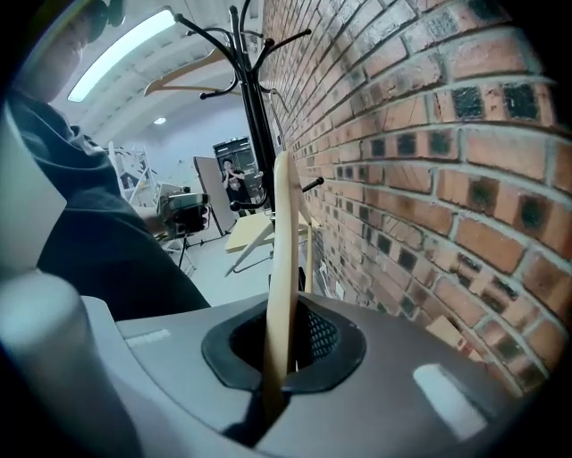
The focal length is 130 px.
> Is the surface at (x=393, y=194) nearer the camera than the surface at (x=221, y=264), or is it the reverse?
the surface at (x=393, y=194)
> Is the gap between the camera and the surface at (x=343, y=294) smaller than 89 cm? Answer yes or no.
yes
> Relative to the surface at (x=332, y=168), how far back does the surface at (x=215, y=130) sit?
about 341 cm
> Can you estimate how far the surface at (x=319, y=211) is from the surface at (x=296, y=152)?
about 47 cm
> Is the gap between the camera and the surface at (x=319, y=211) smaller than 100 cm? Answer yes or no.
yes
